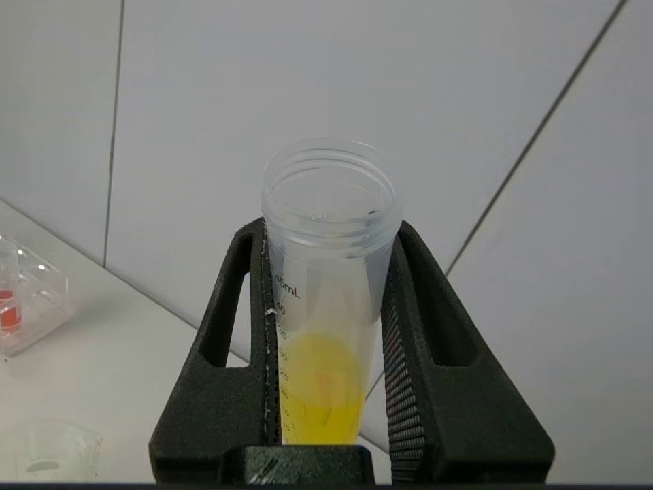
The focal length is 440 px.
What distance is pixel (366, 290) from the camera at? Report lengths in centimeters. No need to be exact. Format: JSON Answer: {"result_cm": 12}
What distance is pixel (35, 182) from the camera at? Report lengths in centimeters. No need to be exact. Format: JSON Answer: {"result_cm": 59}
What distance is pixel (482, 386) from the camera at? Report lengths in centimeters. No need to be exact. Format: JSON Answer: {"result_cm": 8}
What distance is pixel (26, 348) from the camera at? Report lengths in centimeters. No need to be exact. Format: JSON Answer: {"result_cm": 46}
